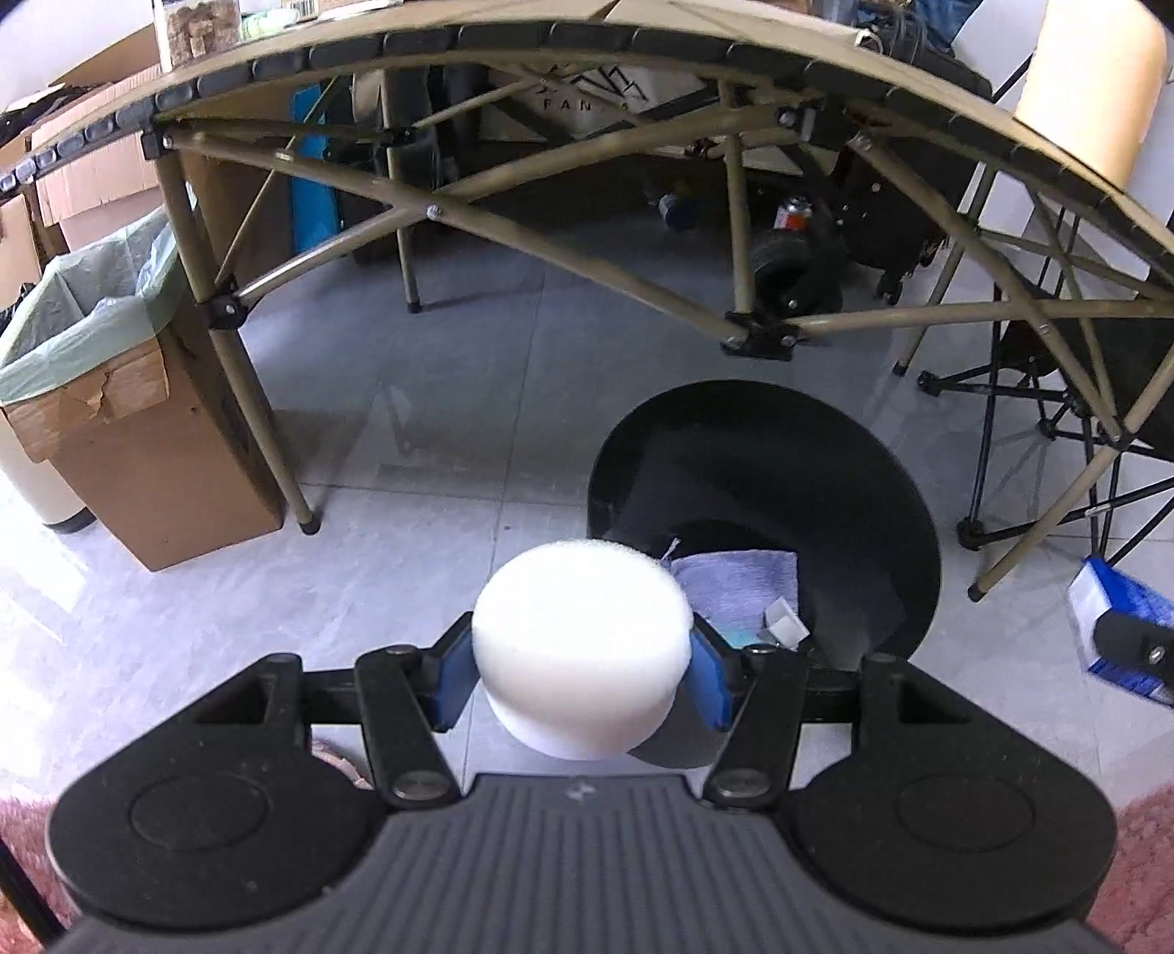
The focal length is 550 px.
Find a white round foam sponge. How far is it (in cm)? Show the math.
Pixel: (580, 627)
Edges: (473, 643), (689, 656)
Span in the image = √((689 − 473)² + (656 − 643)²) = 216 px
Actual span ≈ 5.1 cm
Distance from the camera = focal length × actual span ÷ span in the image = 550 × 5.1 ÷ 216 = 13.0 cm
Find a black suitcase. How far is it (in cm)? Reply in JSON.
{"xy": [894, 240], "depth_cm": 81.6}
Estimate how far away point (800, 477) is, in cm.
40.4
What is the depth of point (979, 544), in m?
0.60
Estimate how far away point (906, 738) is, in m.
0.06
